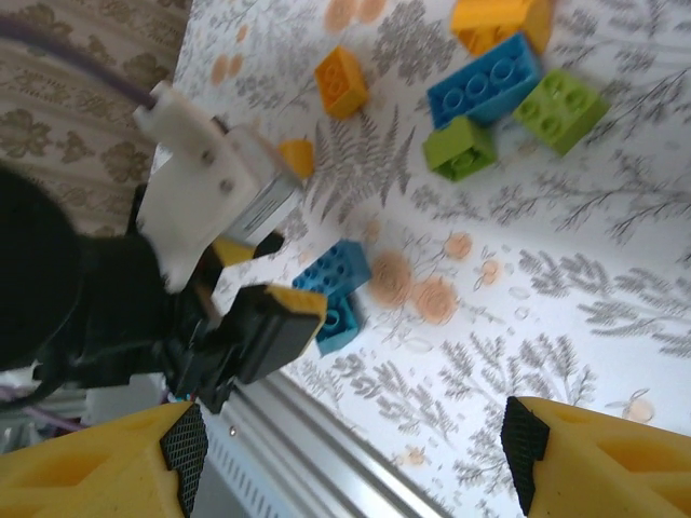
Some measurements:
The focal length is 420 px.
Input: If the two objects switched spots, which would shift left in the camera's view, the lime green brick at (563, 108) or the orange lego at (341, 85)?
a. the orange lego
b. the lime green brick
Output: b
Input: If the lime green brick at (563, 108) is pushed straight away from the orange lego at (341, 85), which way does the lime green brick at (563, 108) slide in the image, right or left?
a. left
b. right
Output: b
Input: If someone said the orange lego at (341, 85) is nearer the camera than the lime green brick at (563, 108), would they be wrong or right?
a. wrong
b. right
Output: a
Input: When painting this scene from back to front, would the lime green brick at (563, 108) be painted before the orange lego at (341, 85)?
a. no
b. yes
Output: a
